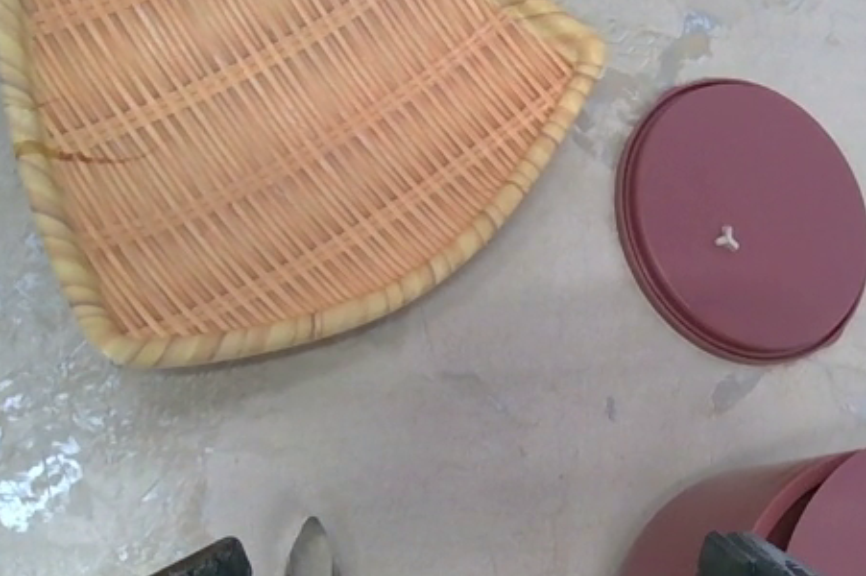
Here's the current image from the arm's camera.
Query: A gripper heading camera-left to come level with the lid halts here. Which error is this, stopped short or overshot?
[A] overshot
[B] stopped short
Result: [A]
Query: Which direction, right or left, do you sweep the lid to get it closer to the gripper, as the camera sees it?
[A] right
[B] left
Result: [B]
